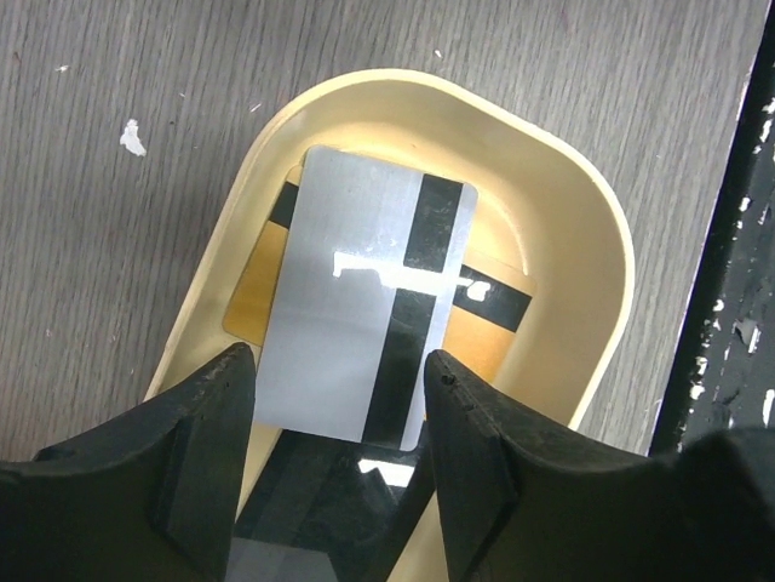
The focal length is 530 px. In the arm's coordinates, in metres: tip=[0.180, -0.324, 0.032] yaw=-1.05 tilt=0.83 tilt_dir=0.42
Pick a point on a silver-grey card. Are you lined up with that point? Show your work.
Silver-grey card: at (379, 229)
Going straight down, the gripper lands at: (334, 351)
Gap right in the picture ≈ 0.014 m
Gap up in the picture ≈ 0.037 m
Picture right, in the arm's axes = (cos(yaw), sin(yaw)) = (cos(-1.05), sin(-1.05)) = (0.498, -0.867)
Picture up, in the arm's axes = (-sin(yaw), cos(yaw)) = (0.867, 0.498)
Move = gap right × picture right + gap up × picture up = 0.014 × (0.498, -0.867) + 0.037 × (0.867, 0.498) = (0.039, 0.006) m
Target = tip + move = (0.180, -0.324) + (0.039, 0.006) = (0.219, -0.318) m
Length of the move = √(0.039² + 0.006²) = 0.039 m
Lined up (within 0.02 m)? 0.039 ≥ 0.02, so no
